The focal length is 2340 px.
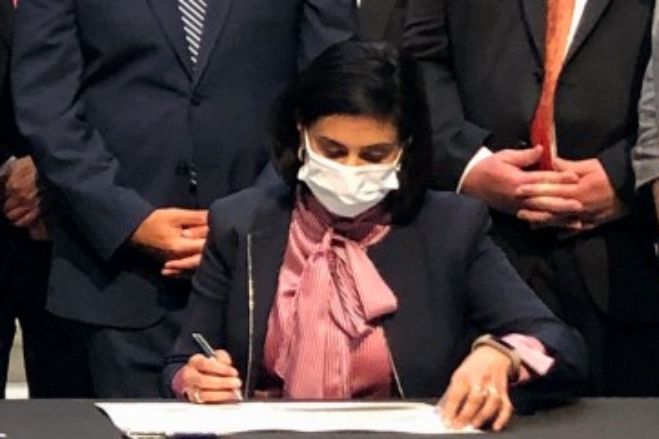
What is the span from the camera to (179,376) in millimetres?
3669

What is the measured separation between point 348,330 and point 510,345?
11.3 inches

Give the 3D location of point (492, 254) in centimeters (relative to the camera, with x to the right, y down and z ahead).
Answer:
(26, 6, 381)

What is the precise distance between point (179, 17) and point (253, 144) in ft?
0.89

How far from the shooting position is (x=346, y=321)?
371 cm

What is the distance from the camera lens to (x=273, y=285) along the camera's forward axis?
375 centimetres

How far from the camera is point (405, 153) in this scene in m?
3.76

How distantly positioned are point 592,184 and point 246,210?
0.72 meters

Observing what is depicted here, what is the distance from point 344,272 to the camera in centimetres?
375

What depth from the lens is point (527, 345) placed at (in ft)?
11.7

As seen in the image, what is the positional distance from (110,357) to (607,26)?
1079mm

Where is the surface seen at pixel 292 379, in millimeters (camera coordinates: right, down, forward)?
(-59, 253, 3709)

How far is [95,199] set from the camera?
4.13 m

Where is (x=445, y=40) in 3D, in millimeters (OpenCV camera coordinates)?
(219, -339, 4454)

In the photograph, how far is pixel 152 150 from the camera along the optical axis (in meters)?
4.25

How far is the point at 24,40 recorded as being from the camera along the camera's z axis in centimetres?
426

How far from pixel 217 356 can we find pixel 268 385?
0.17 meters
